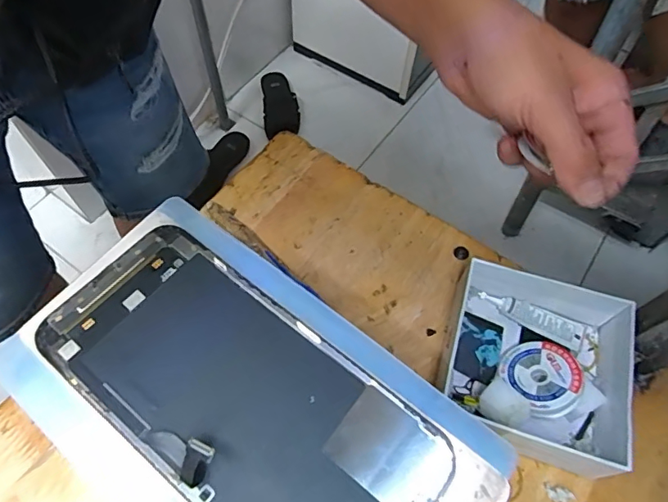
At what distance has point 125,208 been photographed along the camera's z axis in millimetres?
704

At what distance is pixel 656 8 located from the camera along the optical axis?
2.250 ft

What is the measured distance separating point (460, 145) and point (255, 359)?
4.007 ft

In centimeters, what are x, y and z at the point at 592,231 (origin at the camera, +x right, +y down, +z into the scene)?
(62.2, -4.8, 121.0)

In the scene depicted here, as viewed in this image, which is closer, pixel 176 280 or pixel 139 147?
pixel 176 280

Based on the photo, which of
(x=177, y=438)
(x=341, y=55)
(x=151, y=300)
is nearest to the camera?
(x=177, y=438)

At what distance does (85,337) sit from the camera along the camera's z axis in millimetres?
195

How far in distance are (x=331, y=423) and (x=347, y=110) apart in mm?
1340

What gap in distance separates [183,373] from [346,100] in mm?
1342

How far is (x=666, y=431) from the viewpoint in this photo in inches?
12.34

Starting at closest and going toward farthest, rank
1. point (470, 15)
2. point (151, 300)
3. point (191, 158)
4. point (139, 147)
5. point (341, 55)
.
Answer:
point (151, 300) < point (470, 15) < point (139, 147) < point (191, 158) < point (341, 55)

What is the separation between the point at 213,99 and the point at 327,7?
1.317 feet

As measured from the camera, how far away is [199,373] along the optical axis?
196mm

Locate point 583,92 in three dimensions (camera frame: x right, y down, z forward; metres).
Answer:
(0.137, -0.087, 0.273)

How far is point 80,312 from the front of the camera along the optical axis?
19.9cm

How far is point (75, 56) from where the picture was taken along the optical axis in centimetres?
29.9

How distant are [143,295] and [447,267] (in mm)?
233

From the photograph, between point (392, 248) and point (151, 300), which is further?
point (392, 248)

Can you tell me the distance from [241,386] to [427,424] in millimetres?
73

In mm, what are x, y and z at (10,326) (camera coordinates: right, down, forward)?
(-410, 95, 608)

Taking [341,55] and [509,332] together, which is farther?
[341,55]

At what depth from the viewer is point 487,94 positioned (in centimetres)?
28.1

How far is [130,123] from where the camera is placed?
1.899ft
